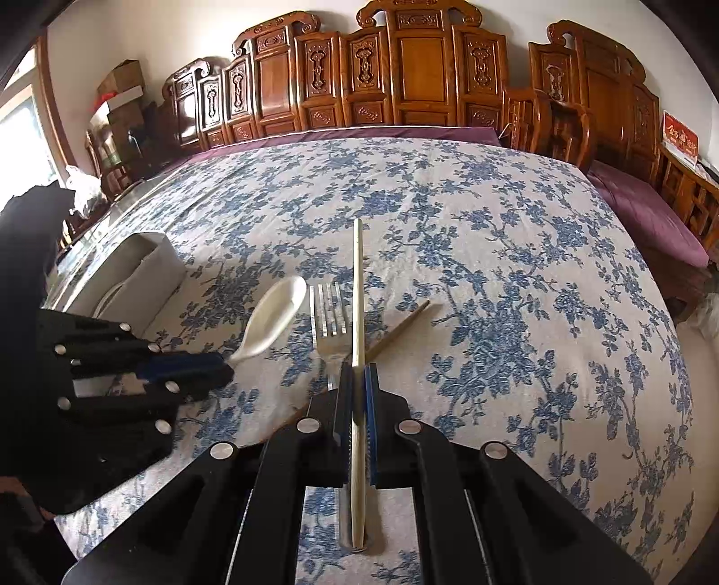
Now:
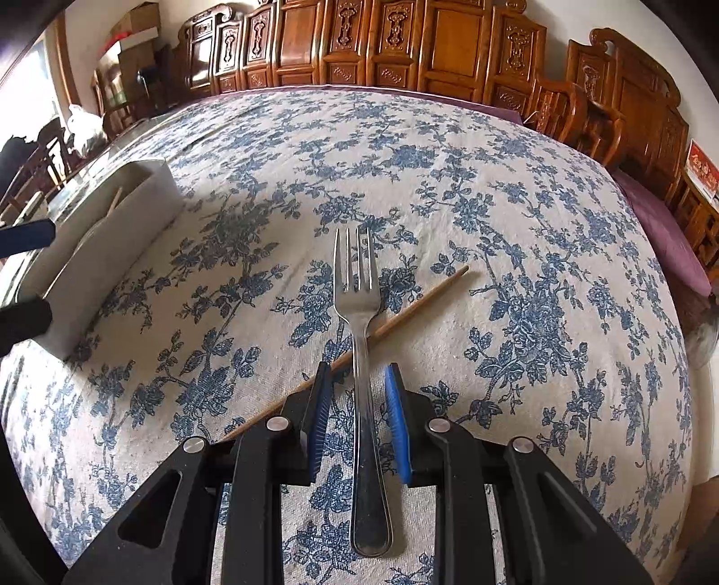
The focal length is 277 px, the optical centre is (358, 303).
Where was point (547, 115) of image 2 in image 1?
[518, 126]
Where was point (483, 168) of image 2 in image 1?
[449, 201]
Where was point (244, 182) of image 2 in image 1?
[236, 246]
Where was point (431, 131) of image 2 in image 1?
[400, 171]
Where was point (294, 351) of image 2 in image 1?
[286, 389]
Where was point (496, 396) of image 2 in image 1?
[458, 411]
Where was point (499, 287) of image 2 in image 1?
[460, 314]
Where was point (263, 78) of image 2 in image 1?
[248, 131]
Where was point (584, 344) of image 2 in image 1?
[551, 352]
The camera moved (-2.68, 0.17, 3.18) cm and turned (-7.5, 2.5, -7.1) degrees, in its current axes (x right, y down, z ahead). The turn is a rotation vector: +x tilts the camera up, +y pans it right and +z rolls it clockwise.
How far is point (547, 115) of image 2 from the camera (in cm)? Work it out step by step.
In image 1: (518, 126)
Lens distortion: too large to triangulate
Estimated depth ≈ 51.1 cm
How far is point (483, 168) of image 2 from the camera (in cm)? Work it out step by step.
In image 1: (449, 201)
Lens distortion: too large to triangulate
Estimated depth ≈ 25.7 cm
